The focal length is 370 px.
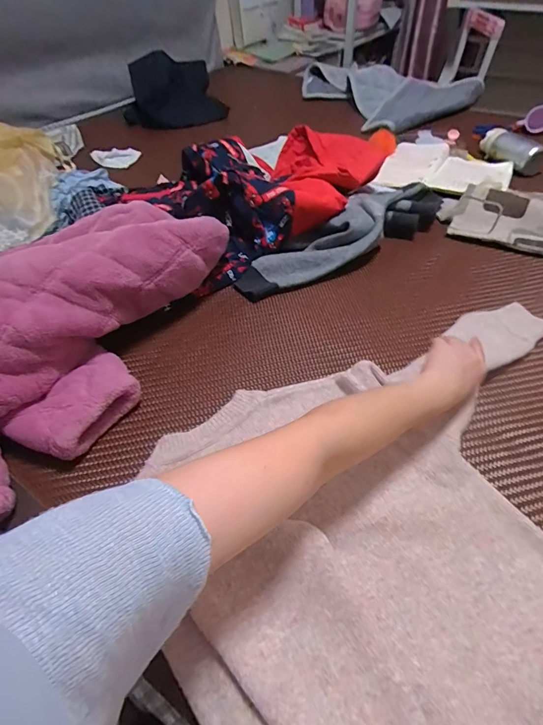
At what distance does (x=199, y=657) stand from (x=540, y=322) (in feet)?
2.168

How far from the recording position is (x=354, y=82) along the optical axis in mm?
1494

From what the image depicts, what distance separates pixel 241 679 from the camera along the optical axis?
0.315 meters

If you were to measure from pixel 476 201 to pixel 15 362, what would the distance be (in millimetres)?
937

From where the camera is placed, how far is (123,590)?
0.187m

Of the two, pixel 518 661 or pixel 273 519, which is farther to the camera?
pixel 518 661

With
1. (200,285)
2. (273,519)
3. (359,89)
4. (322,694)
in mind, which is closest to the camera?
(273,519)

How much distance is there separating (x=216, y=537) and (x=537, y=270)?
31.43 inches

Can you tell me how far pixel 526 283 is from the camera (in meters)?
0.706

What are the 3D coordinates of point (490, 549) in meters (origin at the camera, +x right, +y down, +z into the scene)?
(0.233, 0.200, 0.399)

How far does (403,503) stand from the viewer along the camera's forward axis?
426 mm

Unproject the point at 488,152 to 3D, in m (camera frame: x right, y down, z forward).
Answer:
(0.632, -0.609, 1.089)

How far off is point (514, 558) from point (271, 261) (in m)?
0.574

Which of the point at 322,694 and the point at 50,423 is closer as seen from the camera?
the point at 322,694

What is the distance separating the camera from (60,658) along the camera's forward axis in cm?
16.3

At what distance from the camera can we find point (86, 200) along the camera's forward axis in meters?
0.851

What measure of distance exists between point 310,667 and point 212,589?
0.109 m

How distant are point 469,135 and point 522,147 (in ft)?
1.070

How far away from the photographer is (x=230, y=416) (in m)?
0.515

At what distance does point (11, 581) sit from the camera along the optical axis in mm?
170

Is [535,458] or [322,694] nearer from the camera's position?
[322,694]

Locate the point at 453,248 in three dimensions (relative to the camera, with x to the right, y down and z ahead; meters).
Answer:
(0.382, -0.239, 0.788)

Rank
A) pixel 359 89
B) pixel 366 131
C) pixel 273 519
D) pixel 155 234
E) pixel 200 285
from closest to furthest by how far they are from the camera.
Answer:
pixel 273 519, pixel 155 234, pixel 200 285, pixel 366 131, pixel 359 89
